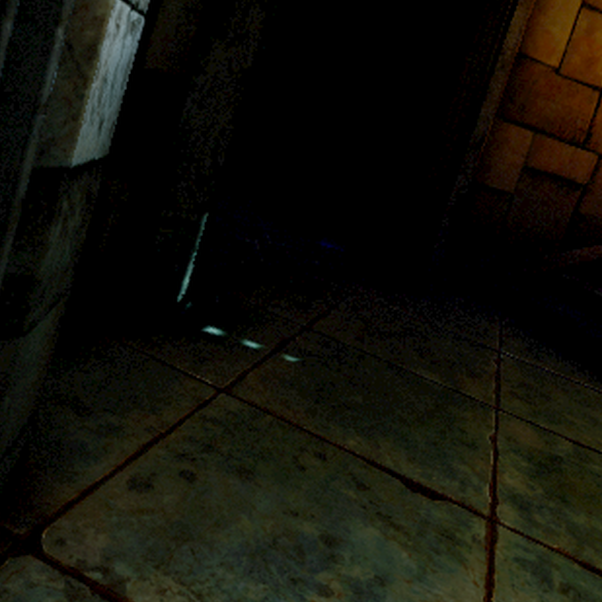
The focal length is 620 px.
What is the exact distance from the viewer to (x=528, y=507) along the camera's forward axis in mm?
2598

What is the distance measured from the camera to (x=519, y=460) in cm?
296

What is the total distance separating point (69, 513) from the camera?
178 cm

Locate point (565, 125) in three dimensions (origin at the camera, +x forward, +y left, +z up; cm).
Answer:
(592, -261, 175)

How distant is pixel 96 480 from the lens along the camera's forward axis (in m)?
1.93

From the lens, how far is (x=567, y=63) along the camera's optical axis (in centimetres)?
568

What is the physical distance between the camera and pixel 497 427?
3.23 metres

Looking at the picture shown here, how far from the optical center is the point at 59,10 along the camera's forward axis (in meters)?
1.12

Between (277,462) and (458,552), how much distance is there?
65 cm

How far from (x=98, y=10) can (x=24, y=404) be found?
958 millimetres

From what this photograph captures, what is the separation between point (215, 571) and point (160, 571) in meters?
0.14

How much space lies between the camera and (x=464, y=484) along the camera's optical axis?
8.55 ft

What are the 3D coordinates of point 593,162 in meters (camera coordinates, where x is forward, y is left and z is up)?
(6.13, -2.94, 1.42)

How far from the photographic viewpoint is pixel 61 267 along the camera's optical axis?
1.48 metres

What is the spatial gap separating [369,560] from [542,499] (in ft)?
3.38

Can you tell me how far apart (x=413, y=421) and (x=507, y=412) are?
76 centimetres

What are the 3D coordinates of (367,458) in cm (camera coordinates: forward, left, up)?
(255, -25, -58)

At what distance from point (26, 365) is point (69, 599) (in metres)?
0.53
